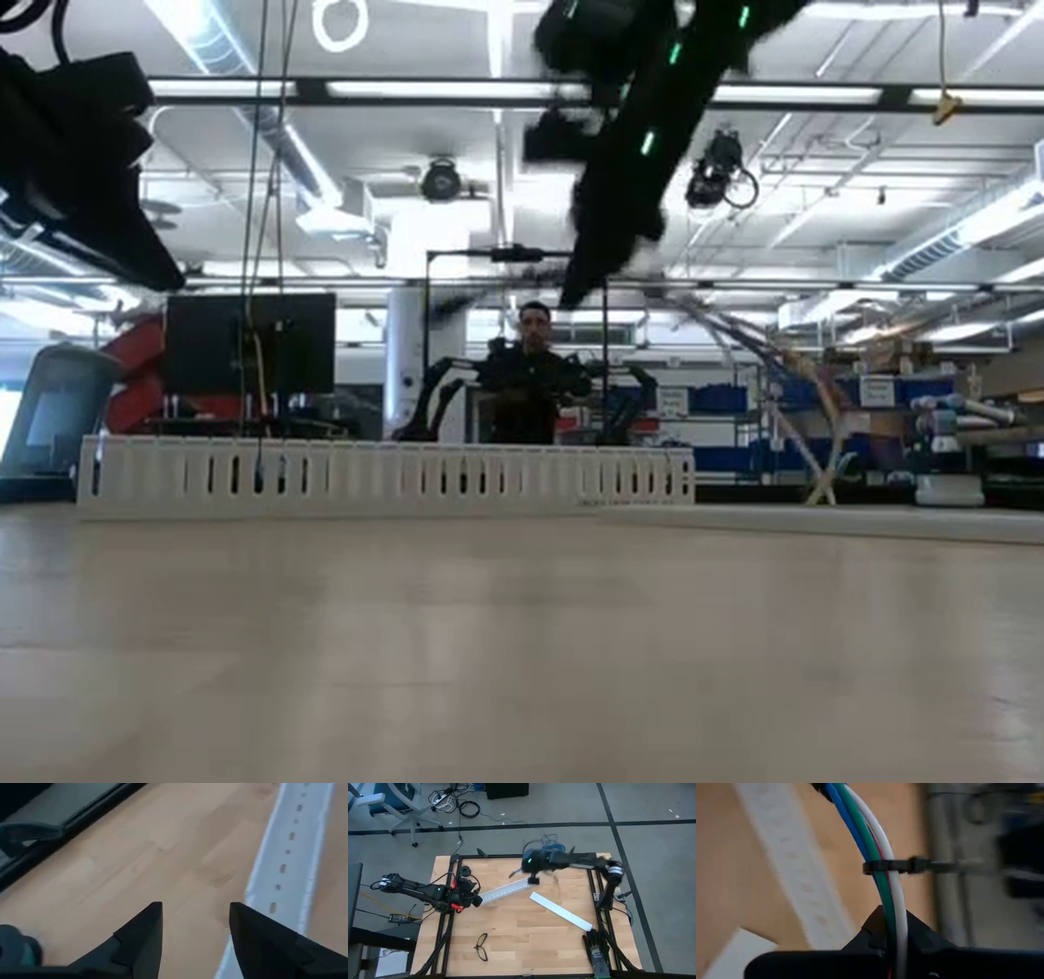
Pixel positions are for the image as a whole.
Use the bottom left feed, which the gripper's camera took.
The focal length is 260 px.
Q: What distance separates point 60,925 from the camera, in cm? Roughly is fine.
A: 29 centimeters
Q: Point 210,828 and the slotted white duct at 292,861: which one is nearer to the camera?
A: the slotted white duct at 292,861
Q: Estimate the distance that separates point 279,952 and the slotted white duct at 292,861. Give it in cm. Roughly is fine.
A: 24 centimeters
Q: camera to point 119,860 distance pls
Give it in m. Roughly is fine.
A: 0.33 meters
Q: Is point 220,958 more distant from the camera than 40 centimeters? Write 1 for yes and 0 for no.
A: 0
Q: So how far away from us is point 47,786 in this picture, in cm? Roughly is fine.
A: 177 centimeters
